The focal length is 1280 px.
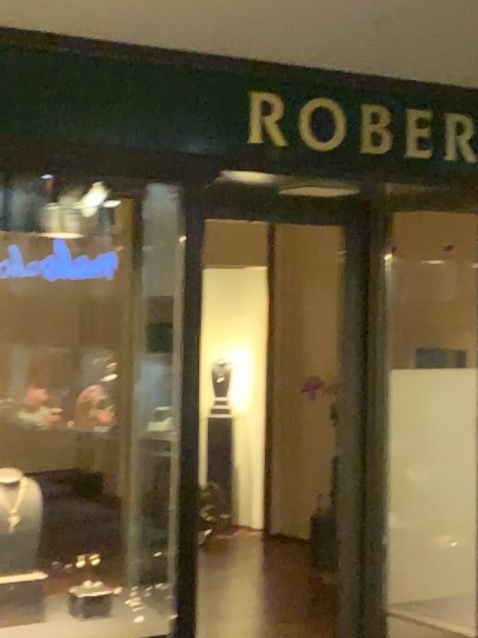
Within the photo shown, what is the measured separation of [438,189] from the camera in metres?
4.88

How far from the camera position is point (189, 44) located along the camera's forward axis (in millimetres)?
4342

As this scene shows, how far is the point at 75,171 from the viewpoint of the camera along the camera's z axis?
4254mm

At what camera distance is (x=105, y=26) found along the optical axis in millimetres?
4190

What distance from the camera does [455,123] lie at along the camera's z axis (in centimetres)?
482

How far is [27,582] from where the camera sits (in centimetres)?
467

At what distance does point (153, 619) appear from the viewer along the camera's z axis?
4.57 meters

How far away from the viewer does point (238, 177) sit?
4507mm
